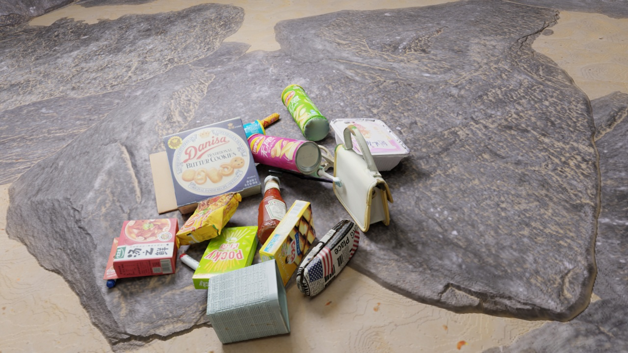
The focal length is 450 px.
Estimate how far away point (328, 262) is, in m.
0.749
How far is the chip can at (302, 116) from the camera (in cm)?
119.1
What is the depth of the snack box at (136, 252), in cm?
85.1
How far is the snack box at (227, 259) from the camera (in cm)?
81.3
